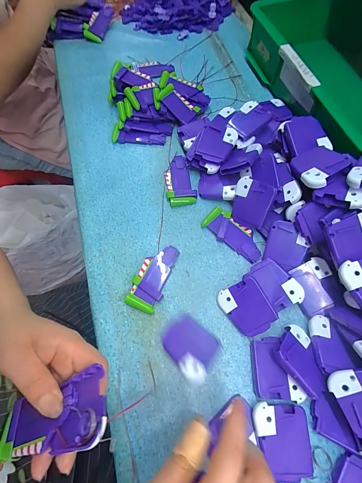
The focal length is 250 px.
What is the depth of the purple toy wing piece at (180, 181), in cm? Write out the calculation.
Edges: (174, 156), (191, 204)
True size ≈ 7.8 cm
Size in pixels = √((191 − 174)² + (204 − 156)²) = 51 px
Distance from the camera = focal length × true size ÷ size in pixels = 250 × 7.8 ÷ 51 = 38.2 cm
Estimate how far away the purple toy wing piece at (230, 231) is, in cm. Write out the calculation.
Edges: (208, 213), (260, 256)
True size ≈ 9.2 cm
Size in pixels = √((260 − 208)² + (256 − 213)²) = 67 px
Distance from the camera = focal length × true size ÷ size in pixels = 250 × 9.2 ÷ 67 = 34.3 cm
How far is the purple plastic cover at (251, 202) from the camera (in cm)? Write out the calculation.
Edges: (259, 181), (241, 225)
True size ≈ 6.3 cm
Size in pixels = √((259 − 241)² + (225 − 181)²) = 48 px
Distance from the camera = focal length × true size ÷ size in pixels = 250 × 6.3 ÷ 48 = 32.8 cm
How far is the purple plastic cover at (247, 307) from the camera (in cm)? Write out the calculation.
Edges: (232, 286), (263, 332)
True size ≈ 6.6 cm
Size in pixels = √((263 − 232)² + (332 − 286)²) = 55 px
Distance from the camera = focal length × true size ÷ size in pixels = 250 × 6.6 ÷ 55 = 30.0 cm
